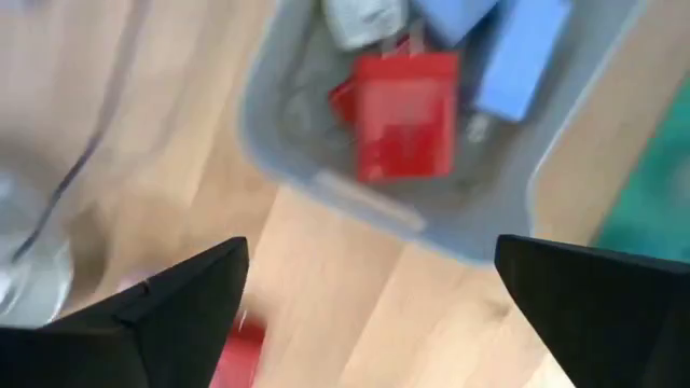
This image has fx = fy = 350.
### Which way and how far, horizontally and vertically, to line the fingers up with the red plug block at x=405, y=98 in cm?
2 centimetres to the right, 4 centimetres up

### What three-part shift, in the hand's frame, reaches the white plug at x=364, y=21 in cm?
0 centimetres to the left, 7 centimetres up, 8 centimetres forward

### Does the TCP fall short of the red plug block at x=405, y=98 after 4 centimetres along its heading? Answer yes or no.
Yes

